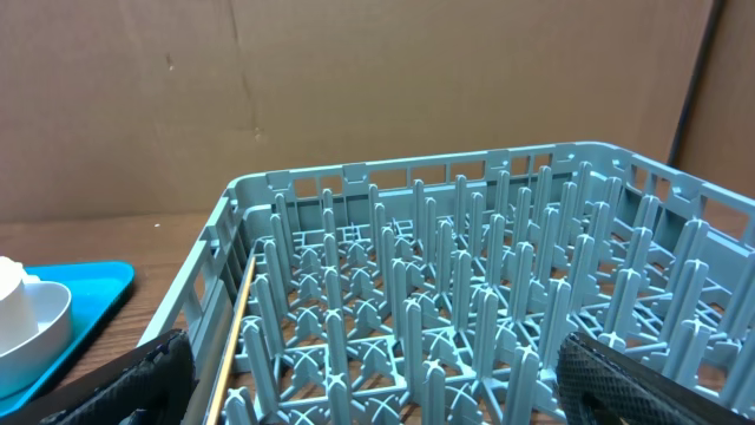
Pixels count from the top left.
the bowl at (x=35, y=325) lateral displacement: left: 30.7 cm
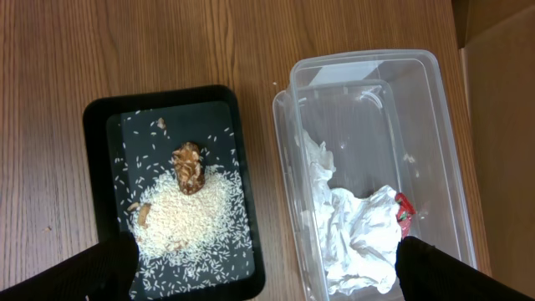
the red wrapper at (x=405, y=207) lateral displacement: right: 18.3 cm
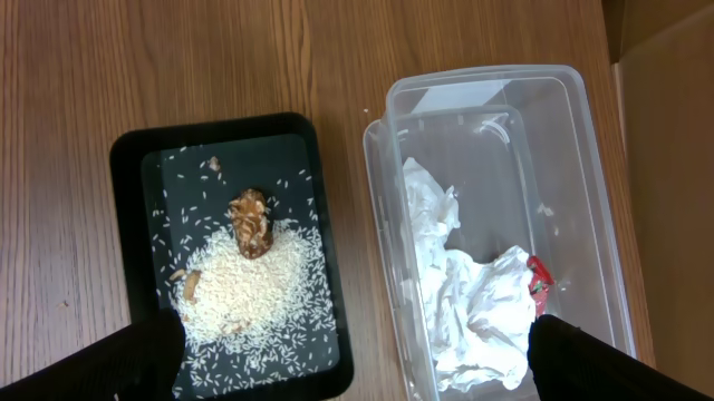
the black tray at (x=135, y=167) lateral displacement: left: 21.9 cm
